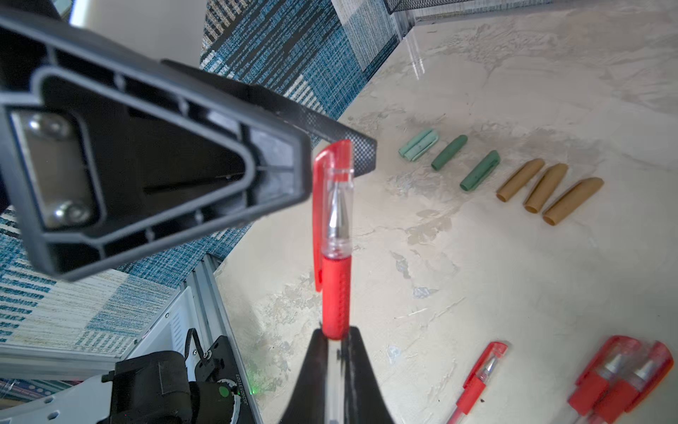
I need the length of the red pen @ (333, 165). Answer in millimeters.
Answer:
I make the red pen @ (333, 165) about 63 millimeters.
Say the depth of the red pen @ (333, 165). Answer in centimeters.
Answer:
Approximately 7.4 centimeters.
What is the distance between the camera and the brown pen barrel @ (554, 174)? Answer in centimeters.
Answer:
Looks like 25.4 centimeters.
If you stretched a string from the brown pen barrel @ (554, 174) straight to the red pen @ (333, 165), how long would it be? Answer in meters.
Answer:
About 0.296 meters.
